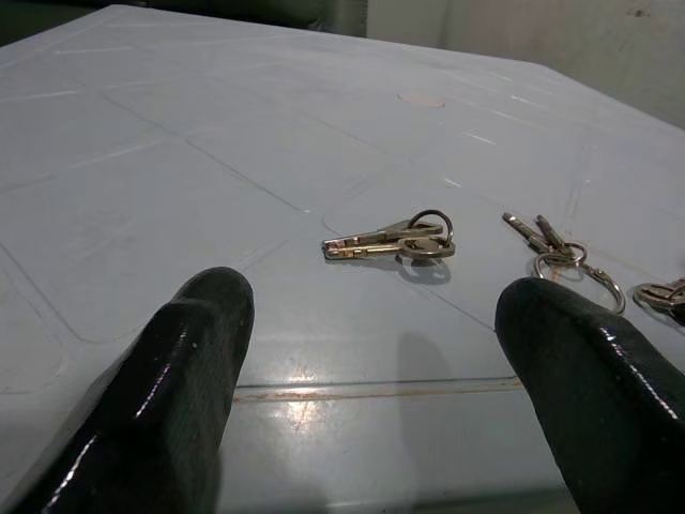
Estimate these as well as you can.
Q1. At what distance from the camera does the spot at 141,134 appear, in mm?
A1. about 259 mm

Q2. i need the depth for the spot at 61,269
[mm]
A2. about 152 mm

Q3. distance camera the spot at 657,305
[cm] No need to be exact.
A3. about 20 cm

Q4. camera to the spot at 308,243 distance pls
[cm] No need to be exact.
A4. about 19 cm

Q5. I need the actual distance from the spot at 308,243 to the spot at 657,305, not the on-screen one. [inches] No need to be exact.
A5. about 6 in

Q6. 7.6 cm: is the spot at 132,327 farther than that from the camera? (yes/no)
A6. yes

